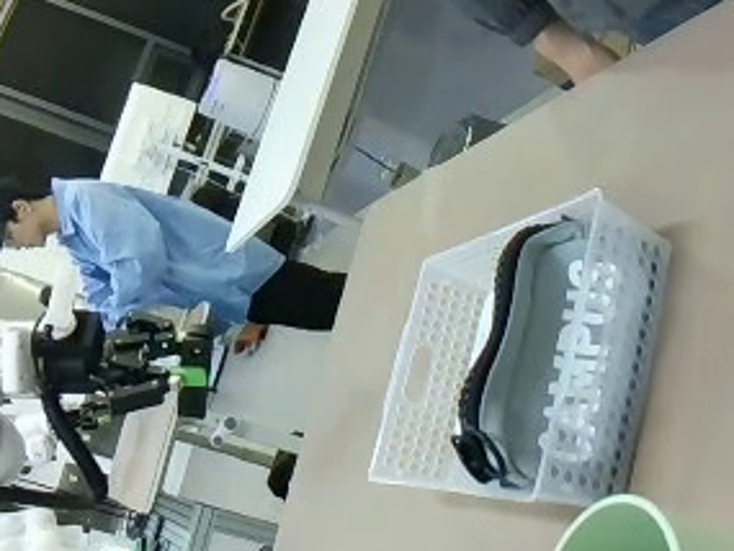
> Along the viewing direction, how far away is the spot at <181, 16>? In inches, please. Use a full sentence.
From where the picture was taken, the spot at <181, 16> is about 224.8 in away.
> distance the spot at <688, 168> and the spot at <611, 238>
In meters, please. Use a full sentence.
Measured in 3D, the distance from the spot at <688, 168> to the spot at <611, 238> is 0.149 m.
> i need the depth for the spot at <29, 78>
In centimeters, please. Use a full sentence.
In this image, the depth of the spot at <29, 78> is roughly 552.9 cm.
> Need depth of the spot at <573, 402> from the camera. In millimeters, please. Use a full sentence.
From where the picture was taken, the spot at <573, 402> is about 608 mm away.
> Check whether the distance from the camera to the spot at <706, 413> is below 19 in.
no
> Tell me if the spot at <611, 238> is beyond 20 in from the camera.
yes
